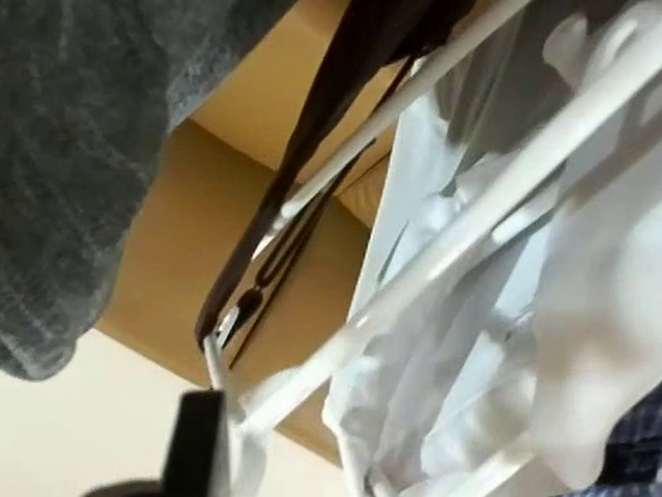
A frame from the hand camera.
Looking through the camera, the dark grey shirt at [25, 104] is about 205 millimetres away.
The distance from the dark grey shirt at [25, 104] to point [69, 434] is 1784 millimetres.
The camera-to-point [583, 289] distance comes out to 232 millimetres.
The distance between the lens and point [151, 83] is 204 millimetres.
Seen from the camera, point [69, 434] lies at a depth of 1874 millimetres.
